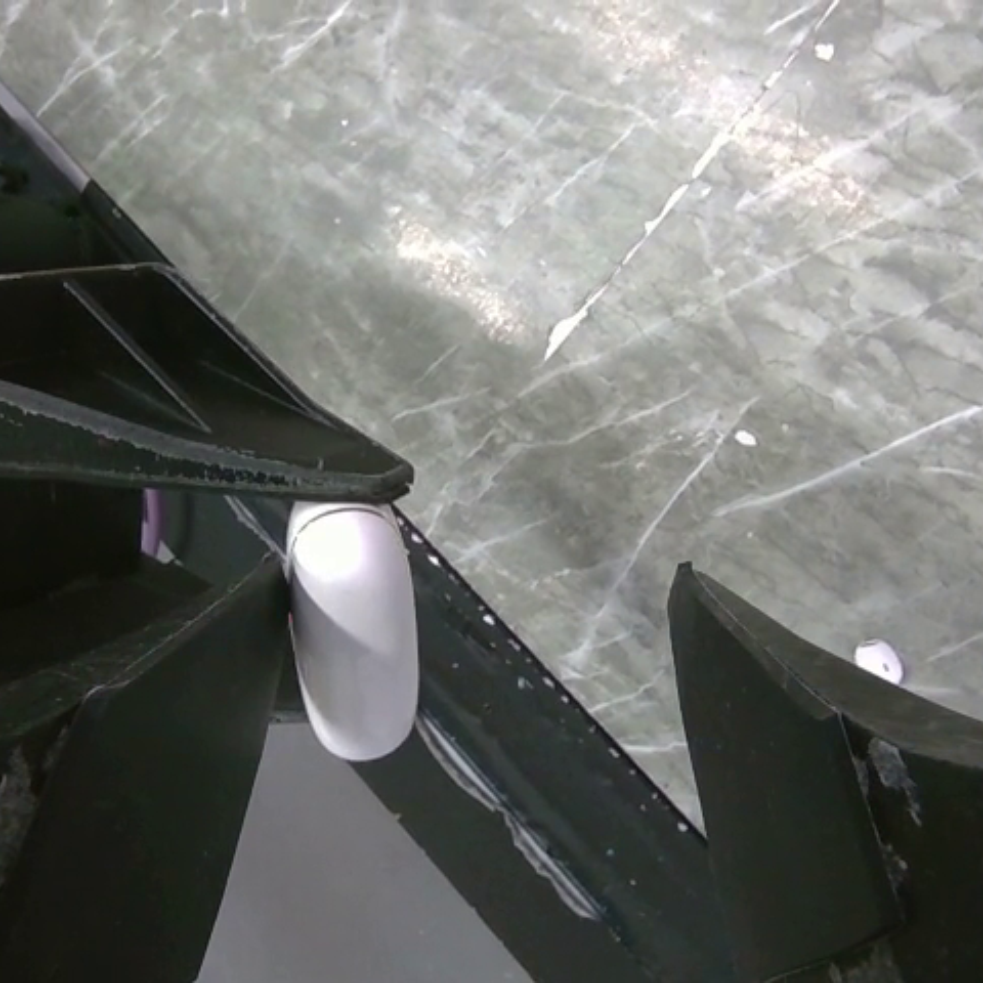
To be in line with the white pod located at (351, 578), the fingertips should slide 2.2 centimeters left.
